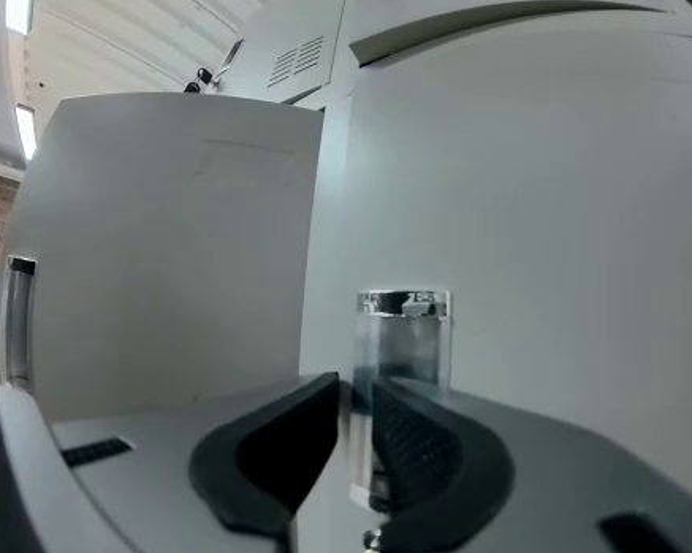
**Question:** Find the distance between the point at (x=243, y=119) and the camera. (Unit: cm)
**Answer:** 15.4

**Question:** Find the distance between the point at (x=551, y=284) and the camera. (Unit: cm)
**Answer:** 7.3

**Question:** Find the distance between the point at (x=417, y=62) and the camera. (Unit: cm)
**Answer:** 12.4

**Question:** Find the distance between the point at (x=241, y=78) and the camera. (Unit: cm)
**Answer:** 26.2

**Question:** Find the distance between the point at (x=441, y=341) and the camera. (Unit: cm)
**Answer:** 10.6

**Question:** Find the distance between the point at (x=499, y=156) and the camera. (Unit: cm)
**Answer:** 9.0

